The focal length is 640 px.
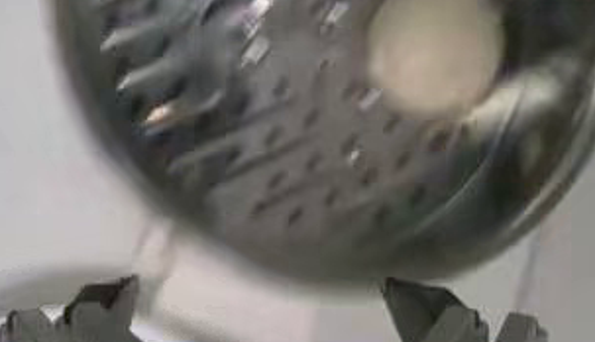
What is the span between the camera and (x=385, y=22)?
0.358 meters

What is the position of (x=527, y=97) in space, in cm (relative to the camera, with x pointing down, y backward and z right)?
(-4.0, -35.9, 12.3)

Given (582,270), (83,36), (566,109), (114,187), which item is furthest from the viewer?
(582,270)

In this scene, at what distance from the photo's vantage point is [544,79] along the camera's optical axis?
35.5cm

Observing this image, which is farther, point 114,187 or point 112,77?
point 114,187

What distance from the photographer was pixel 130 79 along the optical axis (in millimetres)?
329

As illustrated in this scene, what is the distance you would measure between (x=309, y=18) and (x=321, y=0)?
0.041 feet

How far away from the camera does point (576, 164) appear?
336mm

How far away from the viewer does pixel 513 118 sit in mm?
361

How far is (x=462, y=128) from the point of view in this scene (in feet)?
1.240

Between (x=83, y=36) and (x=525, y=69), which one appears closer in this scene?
(x=83, y=36)

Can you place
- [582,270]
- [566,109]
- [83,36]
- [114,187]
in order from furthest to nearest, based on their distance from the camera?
[582,270]
[114,187]
[566,109]
[83,36]

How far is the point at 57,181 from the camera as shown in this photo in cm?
46.0

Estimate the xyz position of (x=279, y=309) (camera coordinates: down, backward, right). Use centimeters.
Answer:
(11.0, -52.0, -1.6)

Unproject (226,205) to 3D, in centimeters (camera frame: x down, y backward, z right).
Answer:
(1.8, -35.1, -3.9)

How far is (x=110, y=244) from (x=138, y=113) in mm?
176

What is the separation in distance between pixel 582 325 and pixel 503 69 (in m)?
0.284

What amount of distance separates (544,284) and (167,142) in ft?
1.255

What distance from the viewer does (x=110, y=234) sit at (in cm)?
47.4

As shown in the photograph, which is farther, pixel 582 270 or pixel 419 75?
pixel 582 270

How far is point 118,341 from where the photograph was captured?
0.527ft

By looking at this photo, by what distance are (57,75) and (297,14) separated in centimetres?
20.2

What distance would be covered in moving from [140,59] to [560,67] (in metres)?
0.222
